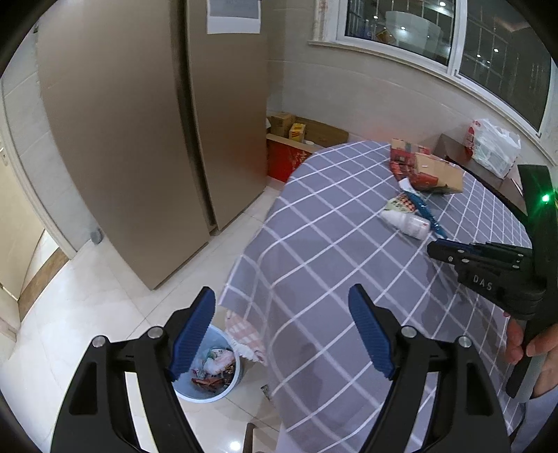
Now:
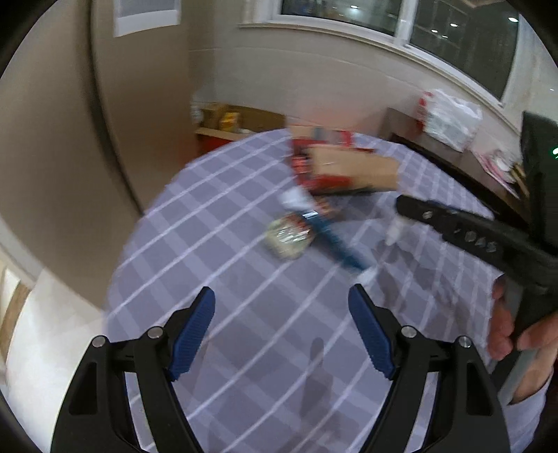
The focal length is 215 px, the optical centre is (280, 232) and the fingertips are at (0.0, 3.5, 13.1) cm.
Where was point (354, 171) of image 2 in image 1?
[438, 174]
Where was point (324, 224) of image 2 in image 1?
[424, 204]
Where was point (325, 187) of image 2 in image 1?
[421, 182]
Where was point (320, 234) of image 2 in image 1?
[420, 212]
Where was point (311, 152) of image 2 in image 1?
[415, 158]
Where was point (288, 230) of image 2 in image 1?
[400, 206]
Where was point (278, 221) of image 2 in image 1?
[394, 198]
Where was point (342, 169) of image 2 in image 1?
[432, 171]
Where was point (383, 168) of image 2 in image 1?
[454, 175]
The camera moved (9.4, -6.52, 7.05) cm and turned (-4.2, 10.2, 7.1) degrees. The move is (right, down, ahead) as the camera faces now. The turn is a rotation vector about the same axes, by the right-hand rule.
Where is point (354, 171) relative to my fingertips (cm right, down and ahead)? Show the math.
Same point in image 1: (438, 174)
Lens distortion: too large to triangulate
Depth ≈ 18.4 cm
Right of the camera ≈ 6.8 cm
Down from the camera ≈ -5.6 cm
Offset = (right, down, depth) - fingertips = (6.8, -5.6, 18.4) - (0.0, 3.5, 13.1) = (6.8, -9.1, 5.3) cm
Between the fingers? no
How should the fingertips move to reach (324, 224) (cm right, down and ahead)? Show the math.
Same point in image 1: (424, 204)
Lens distortion: too large to triangulate
Depth ≈ 17.9 cm
Right of the camera = (x - centre x) * depth / focal length = (324 - 280) * 17.9 / 215 = 3.7 cm
Down from the camera = (y - centre y) * depth / focal length = (224 - 232) * 17.9 / 215 = -0.7 cm
Offset = (right, down, depth) - fingertips = (3.7, -0.7, 17.9) - (0.0, 3.5, 13.1) = (3.7, -4.2, 4.8) cm
Between the fingers? no
